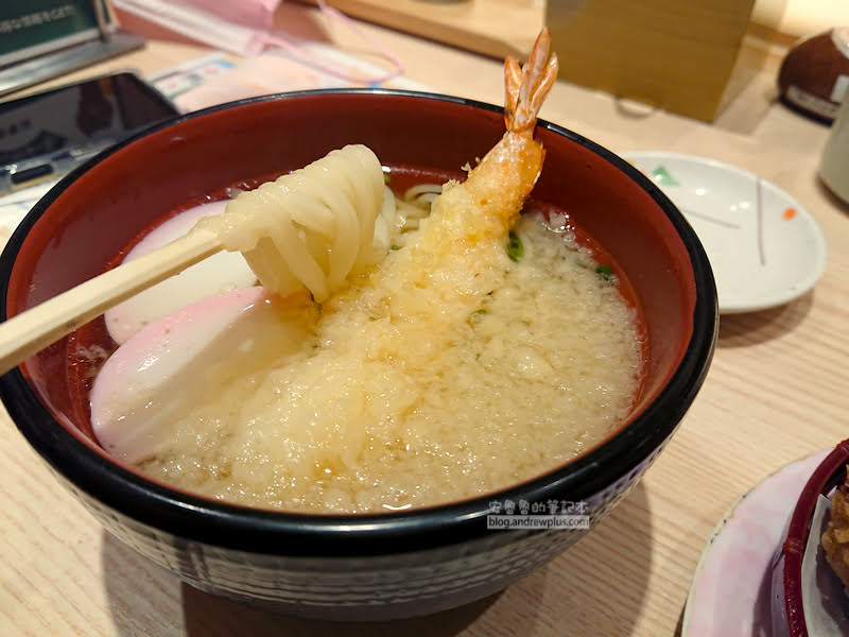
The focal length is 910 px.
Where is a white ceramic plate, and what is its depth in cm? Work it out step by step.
Pixel: (741, 229)
Edge pixels: (641, 151), (807, 291)
Size in the image = √((807 - 641)² + (291 - 151)²) = 217 px
True size ≈ 6.7 cm
Depth = focal length · true size / size in the image = 910 · 6.7 / 217 = 28.1 cm
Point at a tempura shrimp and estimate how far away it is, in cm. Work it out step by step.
Pixel: (503, 160)
Edge pixels: (454, 247), (548, 31)
Size in the image = √((548 - 454)² + (247 - 31)²) = 236 px
True size ≈ 5.6 cm
Depth = focal length · true size / size in the image = 910 · 5.6 / 236 = 21.6 cm
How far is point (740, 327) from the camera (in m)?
0.246
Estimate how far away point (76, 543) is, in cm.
18.9
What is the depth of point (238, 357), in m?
0.188
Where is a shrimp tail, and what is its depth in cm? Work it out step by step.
Pixel: (529, 84)
Edge pixels: (513, 131), (548, 30)
Size in the image = √((548 - 513)² + (131 - 30)²) = 107 px
True size ≈ 2.6 cm
Depth = focal length · true size / size in the image = 910 · 2.6 / 107 = 22.1 cm
